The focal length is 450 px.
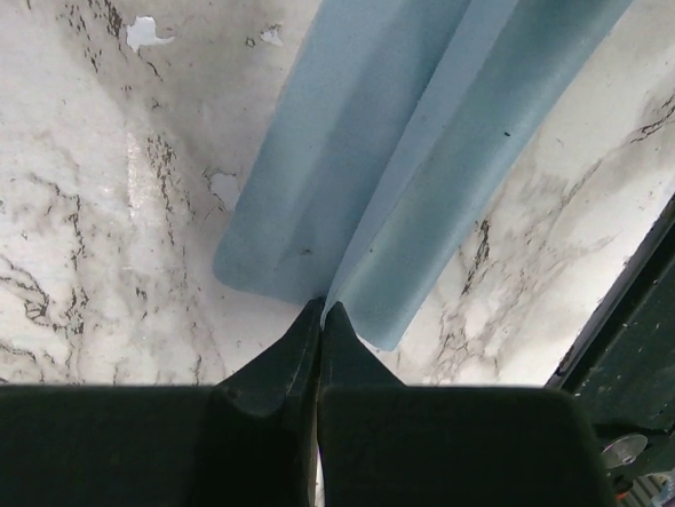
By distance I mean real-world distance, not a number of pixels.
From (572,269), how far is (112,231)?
0.16 m

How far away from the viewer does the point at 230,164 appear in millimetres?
118

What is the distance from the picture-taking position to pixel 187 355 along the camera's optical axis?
5.96 inches

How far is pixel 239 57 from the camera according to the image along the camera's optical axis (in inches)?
4.11

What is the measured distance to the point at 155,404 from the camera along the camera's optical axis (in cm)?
3.3

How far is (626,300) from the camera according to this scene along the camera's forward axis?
0.646 feet

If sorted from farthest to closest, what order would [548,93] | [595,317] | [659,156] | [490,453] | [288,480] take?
1. [595,317]
2. [659,156]
3. [548,93]
4. [288,480]
5. [490,453]

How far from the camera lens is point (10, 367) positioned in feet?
0.46

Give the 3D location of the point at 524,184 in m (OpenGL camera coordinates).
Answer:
(0.060, 0.022, -0.142)

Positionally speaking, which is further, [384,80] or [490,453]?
[384,80]

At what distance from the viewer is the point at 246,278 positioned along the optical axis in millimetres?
139

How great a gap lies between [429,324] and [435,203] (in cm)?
5.3

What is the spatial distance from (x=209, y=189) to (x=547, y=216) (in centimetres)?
11.0

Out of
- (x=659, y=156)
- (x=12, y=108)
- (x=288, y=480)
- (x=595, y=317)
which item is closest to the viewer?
(x=288, y=480)

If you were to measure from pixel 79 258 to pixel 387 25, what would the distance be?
4.00 inches

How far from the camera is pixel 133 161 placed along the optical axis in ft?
0.37

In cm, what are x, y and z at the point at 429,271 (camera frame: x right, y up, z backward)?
(3.1, -0.6, -15.0)

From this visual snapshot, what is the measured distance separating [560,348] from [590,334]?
0.071 ft

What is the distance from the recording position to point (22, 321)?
0.13m

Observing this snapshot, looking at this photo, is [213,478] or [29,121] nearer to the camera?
[213,478]

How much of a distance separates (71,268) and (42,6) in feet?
0.21

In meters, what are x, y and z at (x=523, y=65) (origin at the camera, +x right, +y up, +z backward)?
(0.050, 0.050, -0.118)

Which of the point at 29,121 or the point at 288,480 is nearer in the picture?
the point at 288,480
